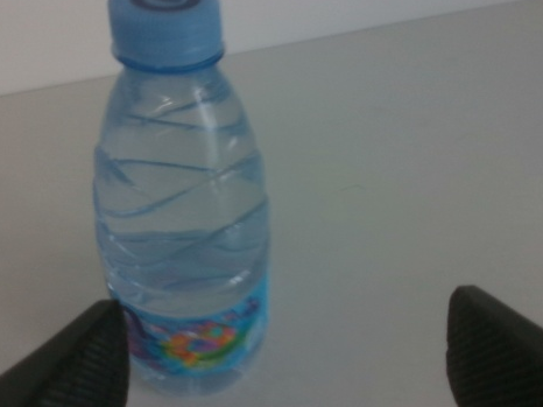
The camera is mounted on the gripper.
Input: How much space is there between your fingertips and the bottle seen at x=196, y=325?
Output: Something like 11.2 cm.
